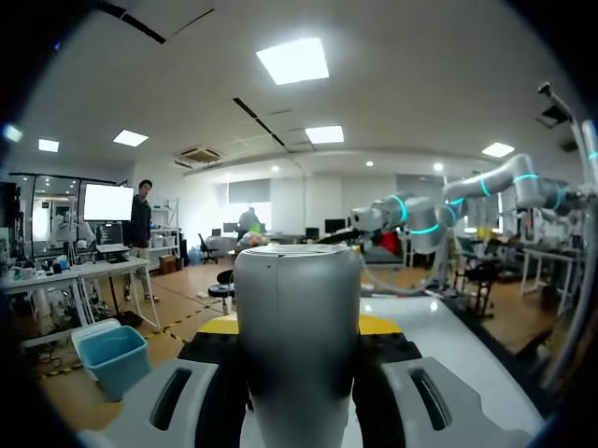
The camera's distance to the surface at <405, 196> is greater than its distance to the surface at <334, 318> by 55 centimetres.
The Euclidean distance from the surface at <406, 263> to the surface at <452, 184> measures 441 centimetres.
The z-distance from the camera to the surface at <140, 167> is 329 centimetres.
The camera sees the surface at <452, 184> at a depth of 68 centimetres.
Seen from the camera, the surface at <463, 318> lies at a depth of 43 centimetres.
